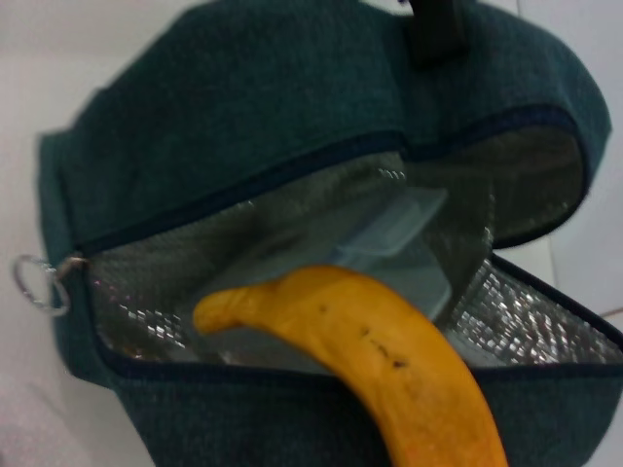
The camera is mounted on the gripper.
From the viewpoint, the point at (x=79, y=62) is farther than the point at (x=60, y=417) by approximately 9.9 centimetres.
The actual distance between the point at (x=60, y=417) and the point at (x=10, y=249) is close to 9.7 centimetres.
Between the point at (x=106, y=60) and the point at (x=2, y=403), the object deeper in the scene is the point at (x=106, y=60).
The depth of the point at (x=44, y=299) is 30.3 centimetres.
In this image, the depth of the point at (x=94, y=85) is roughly 38.0 centimetres.
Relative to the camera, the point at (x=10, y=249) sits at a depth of 31.9 centimetres.
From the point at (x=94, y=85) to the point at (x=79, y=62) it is 1.8 centimetres.
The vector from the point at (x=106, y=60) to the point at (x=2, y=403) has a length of 22.5 centimetres.
